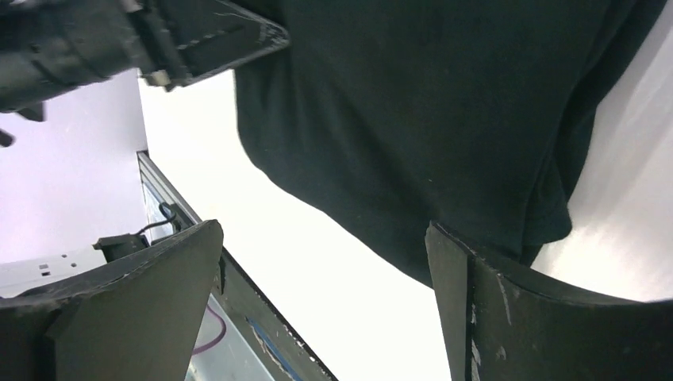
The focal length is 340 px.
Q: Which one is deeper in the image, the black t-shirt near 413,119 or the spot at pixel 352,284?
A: spot at pixel 352,284
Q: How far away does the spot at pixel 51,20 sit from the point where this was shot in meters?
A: 0.204
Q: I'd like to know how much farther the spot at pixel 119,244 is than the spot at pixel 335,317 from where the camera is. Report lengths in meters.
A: 0.163
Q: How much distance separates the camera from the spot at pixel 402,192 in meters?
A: 0.211
